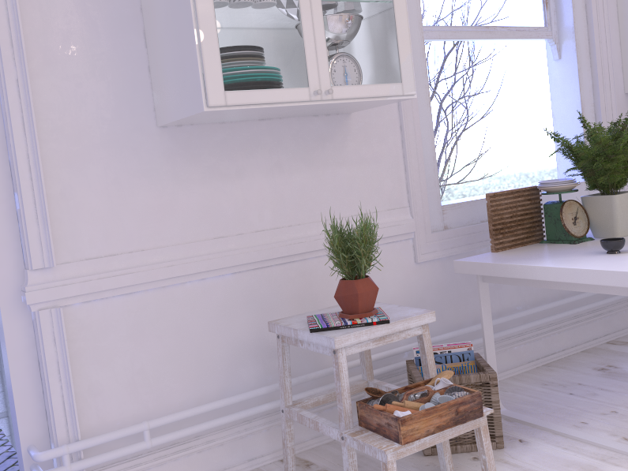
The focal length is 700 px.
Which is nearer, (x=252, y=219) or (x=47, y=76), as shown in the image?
(x=47, y=76)

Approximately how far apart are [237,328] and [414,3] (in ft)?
5.20

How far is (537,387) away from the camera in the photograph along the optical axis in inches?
119

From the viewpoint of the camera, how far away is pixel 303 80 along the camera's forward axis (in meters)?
2.20

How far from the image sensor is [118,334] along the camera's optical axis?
2286 millimetres

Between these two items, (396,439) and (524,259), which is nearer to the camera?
(396,439)

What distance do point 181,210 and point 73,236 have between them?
14.9 inches

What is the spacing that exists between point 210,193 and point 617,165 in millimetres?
1556

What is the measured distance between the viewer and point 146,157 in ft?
7.65

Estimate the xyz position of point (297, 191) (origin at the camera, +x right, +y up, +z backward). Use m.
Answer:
(-0.06, 0.17, -2.66)

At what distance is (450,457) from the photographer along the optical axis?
2308mm

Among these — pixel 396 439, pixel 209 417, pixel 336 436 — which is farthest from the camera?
pixel 209 417

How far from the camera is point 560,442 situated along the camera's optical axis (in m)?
2.46

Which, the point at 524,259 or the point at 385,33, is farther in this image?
the point at 524,259

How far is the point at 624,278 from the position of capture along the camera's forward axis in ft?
7.01

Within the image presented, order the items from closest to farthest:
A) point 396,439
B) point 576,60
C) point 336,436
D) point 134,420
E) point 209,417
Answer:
point 396,439
point 336,436
point 134,420
point 209,417
point 576,60

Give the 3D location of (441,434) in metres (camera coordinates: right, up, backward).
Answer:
(0.36, -0.57, -2.04)

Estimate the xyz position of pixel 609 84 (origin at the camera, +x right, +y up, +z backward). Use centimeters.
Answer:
(153, 79, -369)

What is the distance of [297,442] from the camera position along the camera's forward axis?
2621 mm

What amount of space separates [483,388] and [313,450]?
67 cm

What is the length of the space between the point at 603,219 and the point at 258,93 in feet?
5.05

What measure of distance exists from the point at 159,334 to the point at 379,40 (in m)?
1.24

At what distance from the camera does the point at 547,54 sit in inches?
148
